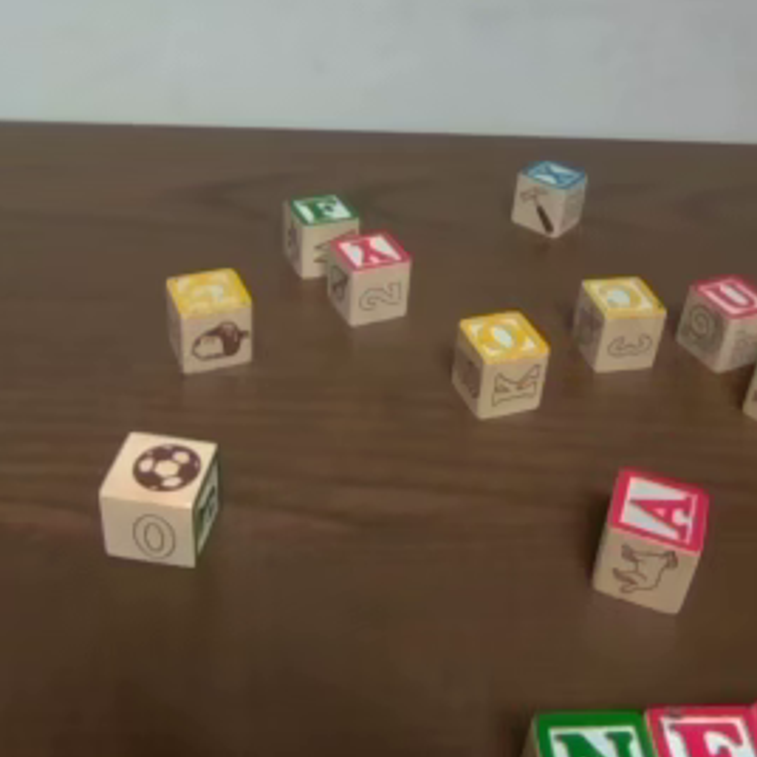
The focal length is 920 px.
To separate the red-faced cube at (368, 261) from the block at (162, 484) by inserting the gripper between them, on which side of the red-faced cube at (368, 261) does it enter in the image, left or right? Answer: left
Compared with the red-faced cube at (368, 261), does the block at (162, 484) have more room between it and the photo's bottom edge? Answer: no
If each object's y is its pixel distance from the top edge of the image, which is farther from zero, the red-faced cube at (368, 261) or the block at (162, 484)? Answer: the block
